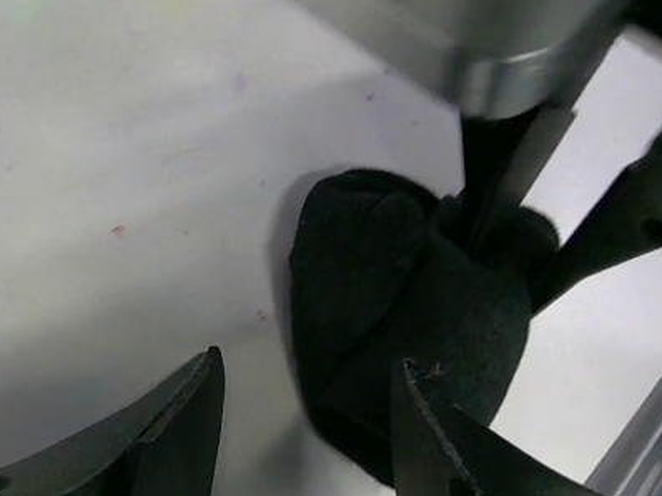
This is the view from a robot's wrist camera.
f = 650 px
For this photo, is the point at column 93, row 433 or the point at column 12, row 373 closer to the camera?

the point at column 93, row 433

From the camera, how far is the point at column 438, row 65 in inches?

2.4 inches

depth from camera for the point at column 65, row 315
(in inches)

5.5 inches

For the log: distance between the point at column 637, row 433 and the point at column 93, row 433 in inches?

10.9 inches

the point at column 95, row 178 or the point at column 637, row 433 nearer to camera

the point at column 95, row 178

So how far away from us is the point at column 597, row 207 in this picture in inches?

5.7 inches

